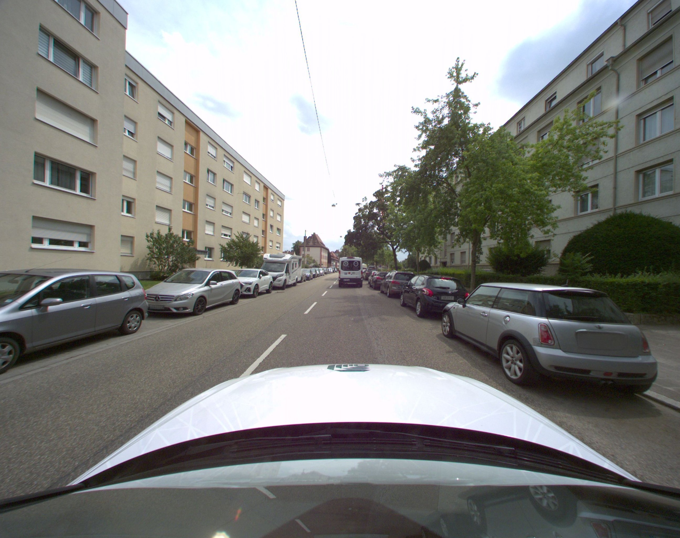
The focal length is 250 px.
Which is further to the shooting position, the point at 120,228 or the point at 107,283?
the point at 120,228

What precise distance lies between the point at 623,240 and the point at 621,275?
129 cm

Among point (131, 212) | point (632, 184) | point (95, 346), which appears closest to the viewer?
point (95, 346)

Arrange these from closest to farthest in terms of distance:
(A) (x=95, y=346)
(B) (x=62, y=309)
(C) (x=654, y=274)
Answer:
1. (B) (x=62, y=309)
2. (A) (x=95, y=346)
3. (C) (x=654, y=274)

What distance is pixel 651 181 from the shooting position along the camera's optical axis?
13640 millimetres

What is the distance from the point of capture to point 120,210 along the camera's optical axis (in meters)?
14.8

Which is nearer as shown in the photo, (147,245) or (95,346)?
(95,346)

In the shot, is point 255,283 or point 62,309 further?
point 255,283

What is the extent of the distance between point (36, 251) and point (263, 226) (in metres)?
32.5

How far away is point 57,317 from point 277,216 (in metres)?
46.7

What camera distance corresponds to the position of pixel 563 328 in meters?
3.34

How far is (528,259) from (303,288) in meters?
15.4

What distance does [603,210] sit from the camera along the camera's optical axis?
50.6ft

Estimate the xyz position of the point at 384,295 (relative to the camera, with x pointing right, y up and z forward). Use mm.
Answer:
(2485, -1704, 15768)

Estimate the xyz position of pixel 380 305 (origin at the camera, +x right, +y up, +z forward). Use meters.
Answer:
(1.55, -1.60, 11.01)

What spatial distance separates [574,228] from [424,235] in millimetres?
11313

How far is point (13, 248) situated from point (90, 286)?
31.0 ft

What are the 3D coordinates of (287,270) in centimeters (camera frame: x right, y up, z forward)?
(-444, -22, 1986)

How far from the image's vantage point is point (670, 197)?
12246 mm

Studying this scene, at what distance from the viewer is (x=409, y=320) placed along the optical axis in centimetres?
773

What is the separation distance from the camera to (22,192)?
10.6 m

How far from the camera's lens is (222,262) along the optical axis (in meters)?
30.3

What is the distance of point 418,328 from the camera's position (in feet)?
22.0
